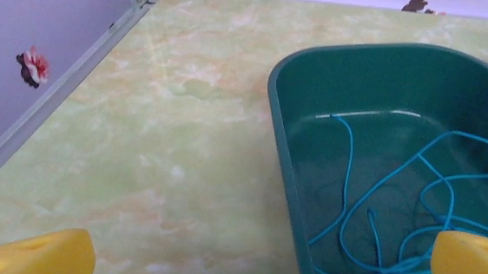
Check whether the teal tray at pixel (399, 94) lies right of the TCP. Return a boolean.
true
How far must I push the gripper forward so the fingertips line up with the teal tray? Tell me briefly.
18.8 cm forward.
